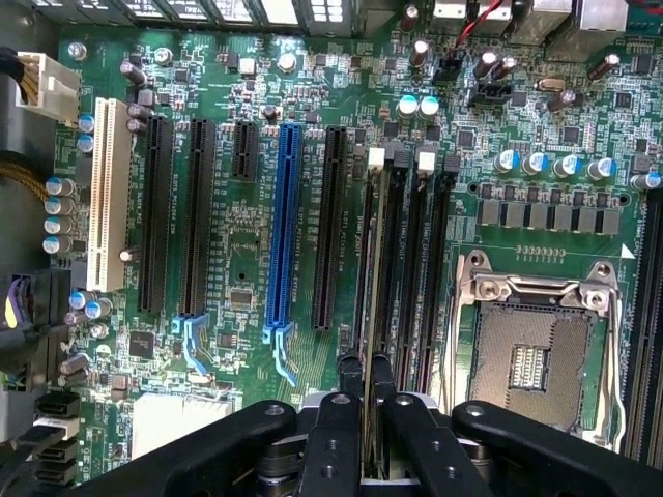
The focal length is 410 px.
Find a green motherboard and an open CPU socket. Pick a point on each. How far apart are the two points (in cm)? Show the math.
Green motherboard: pixel (238, 312), depth ≈ 19.3 cm
Open CPU socket: pixel (532, 351), depth ≈ 18.3 cm
Difference across the image ≈ 13.6 cm
Depth difference = 19.3 - 18.3 = 1.0 cm
Distance = √(difference across the image² + depth difference²) = √(13.6² + 1.0²) = 13.6 cm
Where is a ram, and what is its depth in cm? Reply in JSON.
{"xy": [371, 269], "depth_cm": 18.5}
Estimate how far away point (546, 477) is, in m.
0.083
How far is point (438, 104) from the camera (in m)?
0.182
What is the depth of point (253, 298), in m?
0.192
